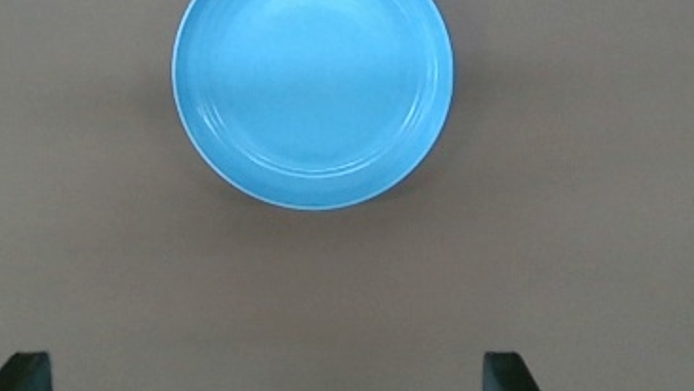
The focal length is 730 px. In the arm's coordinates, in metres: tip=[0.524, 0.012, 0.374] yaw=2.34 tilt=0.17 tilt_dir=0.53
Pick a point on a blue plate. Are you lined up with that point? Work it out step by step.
Blue plate: at (312, 65)
Going straight down, the gripper lands at: (321, 46)
Offset right in the image ≈ -0.007 m
Offset up in the image ≈ -0.014 m
Image right, in the arm's axes = (cos(yaw), sin(yaw)) = (cos(2.34), sin(2.34)) = (-0.696, 0.718)
Image up, in the arm's axes = (-sin(yaw), cos(yaw)) = (-0.718, -0.696)
Move = offset right × image right + offset up × image up = -0.007 × (-0.696, 0.718) + (-0.014) × (-0.718, -0.696) = (0.015, 0.005) m
Target = tip + move = (0.524, 0.012) + (0.015, 0.005) = (0.539, 0.017) m
Length of the move = √(0.015² + 0.005²) = 0.016 m
Lined up (within 0.02 m)? 0.016 < 0.02, so yes
